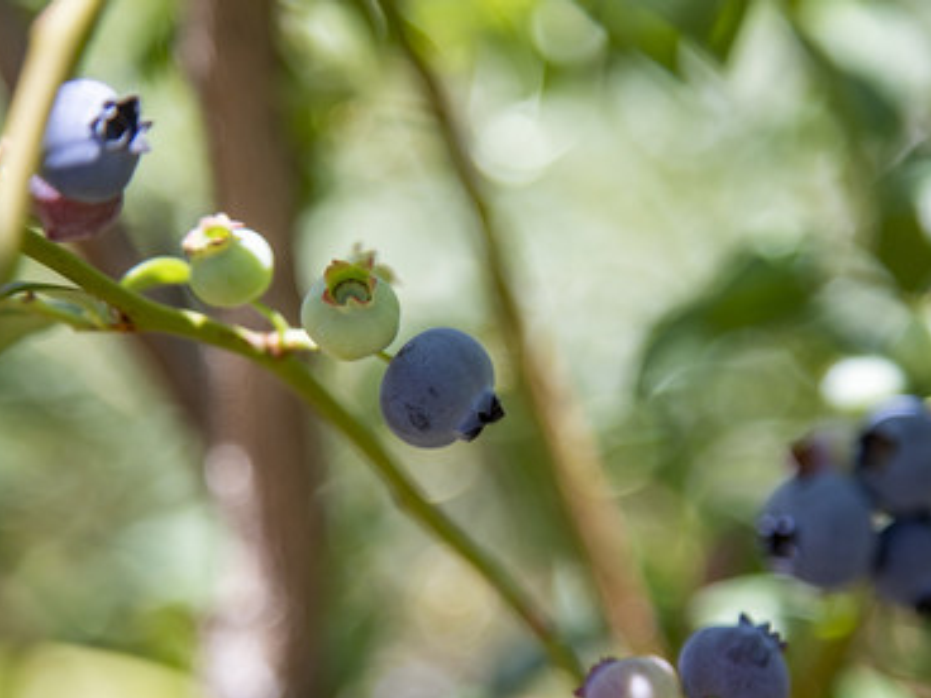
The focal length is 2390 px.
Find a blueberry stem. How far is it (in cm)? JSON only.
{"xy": [322, 408], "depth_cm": 26.1}
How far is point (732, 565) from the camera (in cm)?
46.4
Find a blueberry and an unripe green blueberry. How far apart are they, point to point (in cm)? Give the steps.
Blueberry: pixel (438, 390), depth ≈ 25.0 cm
Unripe green blueberry: pixel (350, 309), depth ≈ 24.5 cm
Offset across the image ≈ 1.2 cm
Depth offset = 25.0 − 24.5 = 0.5 cm
Total distance = √(offset across the image² + depth offset²) = √(1.2² + 0.5²) = 1.3 cm
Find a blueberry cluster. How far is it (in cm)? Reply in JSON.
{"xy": [917, 496], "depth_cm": 32.2}
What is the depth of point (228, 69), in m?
0.367
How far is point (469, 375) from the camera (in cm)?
25.2
